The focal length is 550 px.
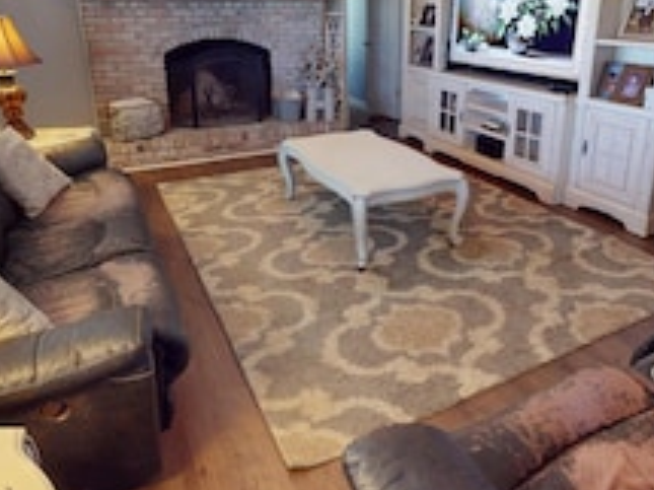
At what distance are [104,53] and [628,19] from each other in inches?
151

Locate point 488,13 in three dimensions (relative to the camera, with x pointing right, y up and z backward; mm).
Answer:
(1220, 1753, -3751)

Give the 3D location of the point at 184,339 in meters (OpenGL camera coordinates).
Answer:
(-0.42, -0.25, -1.79)

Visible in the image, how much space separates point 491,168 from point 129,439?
3.12 m

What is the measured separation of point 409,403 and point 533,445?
0.83 m

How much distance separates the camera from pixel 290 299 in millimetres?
2593

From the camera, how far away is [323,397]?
2.06 meters

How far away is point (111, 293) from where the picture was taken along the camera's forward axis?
77.8 inches

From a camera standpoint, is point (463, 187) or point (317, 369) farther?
point (463, 187)

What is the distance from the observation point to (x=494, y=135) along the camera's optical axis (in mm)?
3862

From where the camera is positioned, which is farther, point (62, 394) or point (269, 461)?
point (269, 461)

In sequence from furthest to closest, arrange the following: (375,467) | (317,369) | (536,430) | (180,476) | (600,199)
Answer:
(600,199), (317,369), (180,476), (536,430), (375,467)

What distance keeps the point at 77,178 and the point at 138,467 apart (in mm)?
1879

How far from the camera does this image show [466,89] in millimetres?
3995

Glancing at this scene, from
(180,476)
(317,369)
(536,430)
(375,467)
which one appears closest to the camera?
(375,467)

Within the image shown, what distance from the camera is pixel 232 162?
14.7ft

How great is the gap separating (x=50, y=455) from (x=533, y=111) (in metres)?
3.15

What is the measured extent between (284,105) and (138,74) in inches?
49.3

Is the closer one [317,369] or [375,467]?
[375,467]

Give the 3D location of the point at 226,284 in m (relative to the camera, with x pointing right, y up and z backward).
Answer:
(-0.45, -0.13, -2.74)

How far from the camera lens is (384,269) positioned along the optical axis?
2782 mm

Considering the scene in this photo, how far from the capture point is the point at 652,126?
281cm

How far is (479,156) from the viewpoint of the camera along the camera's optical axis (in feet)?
13.3
